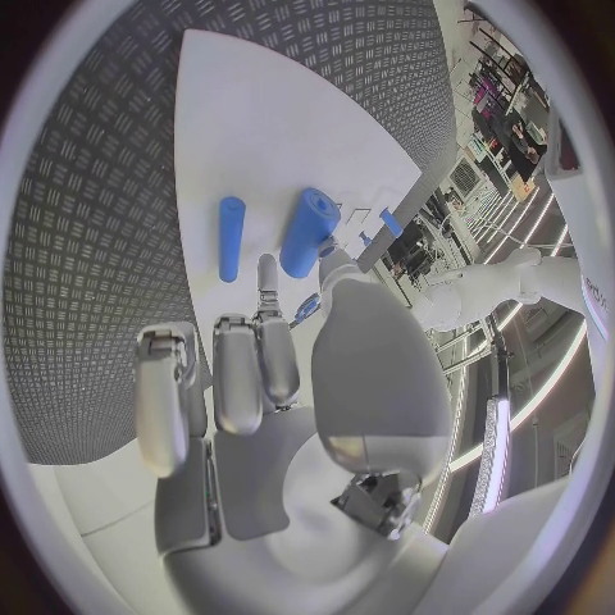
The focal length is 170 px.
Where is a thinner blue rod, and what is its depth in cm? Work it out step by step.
Location: (231, 236)
Endpoints: (232, 196), (232, 281)
Size in pixels = 281 - 196 = 85 px
Real size ≈ 4.9 cm
Distance from the camera = focal length × real size / size in pixels = 170 × 4.9 / 85 = 9.8 cm
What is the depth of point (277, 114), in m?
0.067
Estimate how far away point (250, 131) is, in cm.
6.6
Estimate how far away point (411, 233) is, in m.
1.551
